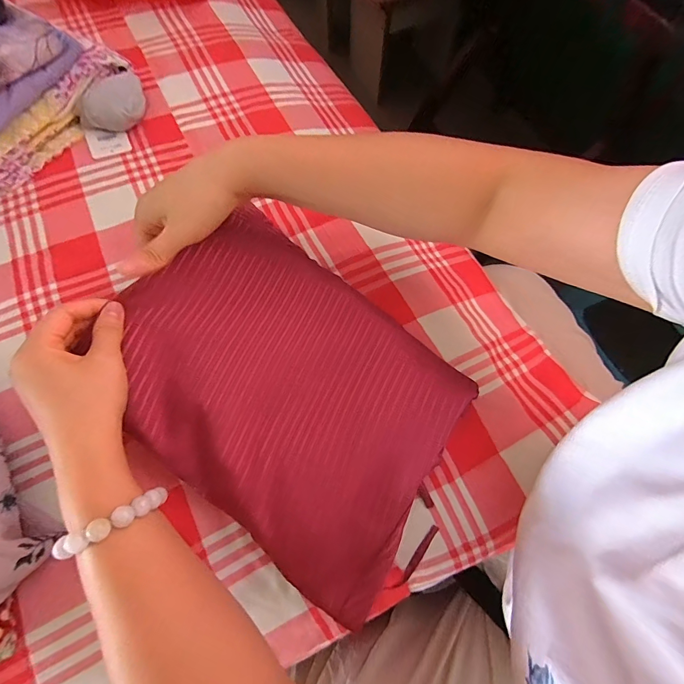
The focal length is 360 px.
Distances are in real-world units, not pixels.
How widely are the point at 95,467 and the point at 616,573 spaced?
32.4 centimetres

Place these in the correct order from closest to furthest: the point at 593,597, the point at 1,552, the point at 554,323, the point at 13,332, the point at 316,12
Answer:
1. the point at 593,597
2. the point at 1,552
3. the point at 13,332
4. the point at 554,323
5. the point at 316,12

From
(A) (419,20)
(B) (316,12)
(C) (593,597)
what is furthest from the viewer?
(B) (316,12)

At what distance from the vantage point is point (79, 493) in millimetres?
225

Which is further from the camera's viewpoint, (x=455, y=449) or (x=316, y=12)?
(x=316, y=12)

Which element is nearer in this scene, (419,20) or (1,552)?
(1,552)

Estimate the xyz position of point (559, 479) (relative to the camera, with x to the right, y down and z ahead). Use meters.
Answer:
(0.169, 0.107, 0.279)

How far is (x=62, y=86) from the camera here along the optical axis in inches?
17.89

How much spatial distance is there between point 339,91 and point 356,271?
350mm

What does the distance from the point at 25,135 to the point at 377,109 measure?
41.28 inches

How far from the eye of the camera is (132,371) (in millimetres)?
291

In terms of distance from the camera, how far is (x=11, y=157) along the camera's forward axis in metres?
0.443

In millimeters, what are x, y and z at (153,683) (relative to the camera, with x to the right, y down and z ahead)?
(-104, 190, 199)

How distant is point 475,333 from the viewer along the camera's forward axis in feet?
1.302

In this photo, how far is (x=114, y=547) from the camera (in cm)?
22.2

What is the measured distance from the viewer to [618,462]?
0.244 metres

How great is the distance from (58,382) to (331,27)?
1.377 metres

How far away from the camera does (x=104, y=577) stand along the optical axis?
215mm

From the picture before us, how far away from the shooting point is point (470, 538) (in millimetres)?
328

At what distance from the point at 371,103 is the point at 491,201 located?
1110 millimetres

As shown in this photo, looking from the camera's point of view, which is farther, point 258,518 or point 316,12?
point 316,12

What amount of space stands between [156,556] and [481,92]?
1.348 m

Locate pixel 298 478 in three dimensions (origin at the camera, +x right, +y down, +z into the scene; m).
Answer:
(-0.034, 0.108, 0.284)
